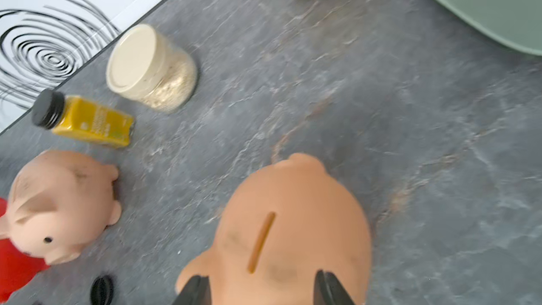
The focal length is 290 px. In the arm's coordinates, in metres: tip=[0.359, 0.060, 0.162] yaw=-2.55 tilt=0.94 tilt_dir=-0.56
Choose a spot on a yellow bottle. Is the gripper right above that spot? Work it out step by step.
Yellow bottle: pixel (78, 119)
Where the gripper would land: (358, 263)
Gap right in the picture: about -0.285 m
Gap up in the picture: about 0.136 m
Picture right, in the arm's axes = (cos(yaw), sin(yaw)) = (cos(-2.55), sin(-2.55)) = (-0.830, -0.558)
Picture up, in the arm's axes = (-sin(yaw), cos(yaw)) = (0.558, -0.830)
Move = gap right * picture right + gap up * picture up = -0.285 * (-0.830, -0.558) + 0.136 * (0.558, -0.830) = (0.312, 0.046) m
New position = tip + move = (0.359, 0.060) + (0.312, 0.046) = (0.671, 0.106) m
Length of the move = sqrt(0.312^2 + 0.046^2) = 0.315 m
Lined up (within 0.02 m)? 0.315 >= 0.02, so no
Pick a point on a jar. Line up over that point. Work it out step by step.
Jar: pixel (151, 75)
Where the gripper would land: (358, 263)
Gap right in the picture: about -0.179 m
Gap up in the picture: about 0.166 m
Picture right, in the arm's axes = (cos(yaw), sin(yaw)) = (cos(-2.55), sin(-2.55)) = (-0.830, -0.558)
Picture up, in the arm's axes = (-sin(yaw), cos(yaw)) = (0.558, -0.830)
Move = gap right * picture right + gap up * picture up = -0.179 * (-0.830, -0.558) + 0.166 * (0.558, -0.830) = (0.241, -0.038) m
New position = tip + move = (0.359, 0.060) + (0.241, -0.038) = (0.600, 0.022) m
Length of the move = sqrt(0.241^2 + (-0.038)^2) = 0.244 m
Lined up before moving (within 0.02 m)? 0.244 >= 0.02, so no
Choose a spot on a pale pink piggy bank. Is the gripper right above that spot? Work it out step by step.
Pale pink piggy bank: pixel (63, 206)
Where the gripper would land: (358, 263)
Gap right in the picture: about -0.280 m
Gap up in the picture: about 0.044 m
Picture right, in the arm's axes = (cos(yaw), sin(yaw)) = (cos(-2.55), sin(-2.55)) = (-0.830, -0.558)
Picture up, in the arm's axes = (-sin(yaw), cos(yaw)) = (0.558, -0.830)
Move = gap right * picture right + gap up * picture up = -0.280 * (-0.830, -0.558) + 0.044 * (0.558, -0.830) = (0.257, 0.120) m
New position = tip + move = (0.359, 0.060) + (0.257, 0.120) = (0.616, 0.180) m
Length of the move = sqrt(0.257^2 + 0.120^2) = 0.284 m
Lined up (within 0.02 m)? 0.284 >= 0.02, so no
